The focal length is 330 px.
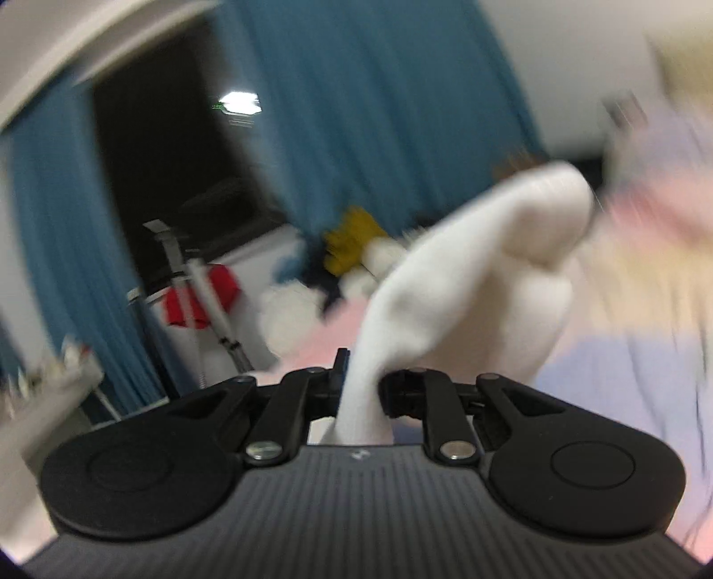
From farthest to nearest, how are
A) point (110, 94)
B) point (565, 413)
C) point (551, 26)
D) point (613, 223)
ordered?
point (110, 94)
point (551, 26)
point (613, 223)
point (565, 413)

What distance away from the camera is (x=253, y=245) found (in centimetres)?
163.4

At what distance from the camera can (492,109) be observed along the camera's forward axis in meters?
1.48

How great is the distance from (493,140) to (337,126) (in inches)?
31.35

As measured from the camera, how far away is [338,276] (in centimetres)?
120.3

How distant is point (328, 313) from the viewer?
3.483 ft

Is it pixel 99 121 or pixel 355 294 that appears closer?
pixel 355 294

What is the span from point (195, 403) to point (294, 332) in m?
1.03

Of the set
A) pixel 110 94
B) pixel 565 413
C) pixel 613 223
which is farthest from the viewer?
pixel 110 94

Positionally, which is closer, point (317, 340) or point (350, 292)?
point (317, 340)

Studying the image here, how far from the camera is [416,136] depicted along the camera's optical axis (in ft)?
4.86

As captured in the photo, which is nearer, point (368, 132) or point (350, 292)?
point (350, 292)

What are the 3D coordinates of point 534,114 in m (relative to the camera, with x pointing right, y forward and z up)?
(0.943, 1.496, 0.920)

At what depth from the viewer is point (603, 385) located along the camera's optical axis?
0.27 metres

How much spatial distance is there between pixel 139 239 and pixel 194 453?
6.972 feet

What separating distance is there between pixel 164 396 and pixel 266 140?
58.44 inches

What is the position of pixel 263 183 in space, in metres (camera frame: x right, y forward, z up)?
(-0.555, 1.723, 0.535)

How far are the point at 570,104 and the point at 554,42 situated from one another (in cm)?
33.1

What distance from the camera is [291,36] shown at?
4.331 feet

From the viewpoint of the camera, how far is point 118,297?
1487mm

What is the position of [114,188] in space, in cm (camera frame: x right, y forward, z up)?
(-156.9, 159.9, 58.2)

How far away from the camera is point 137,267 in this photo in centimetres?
169.6

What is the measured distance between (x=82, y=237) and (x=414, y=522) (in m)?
2.18
